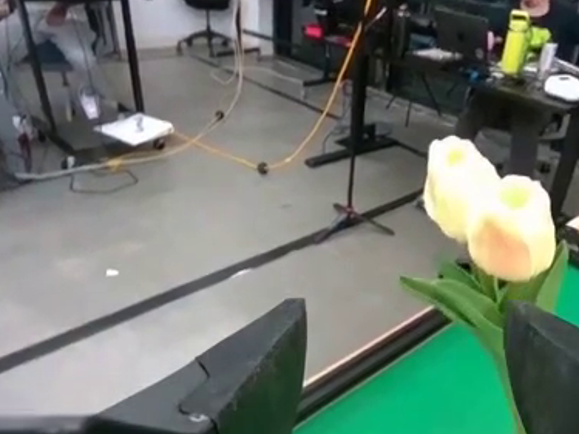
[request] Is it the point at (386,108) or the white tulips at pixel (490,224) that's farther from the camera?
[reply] Farther: the point at (386,108)
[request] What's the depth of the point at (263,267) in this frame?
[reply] I'd say 2.21 m.
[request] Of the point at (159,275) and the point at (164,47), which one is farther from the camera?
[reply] Probably the point at (164,47).
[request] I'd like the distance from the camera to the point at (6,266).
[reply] Roughly 2.20 m from the viewpoint.
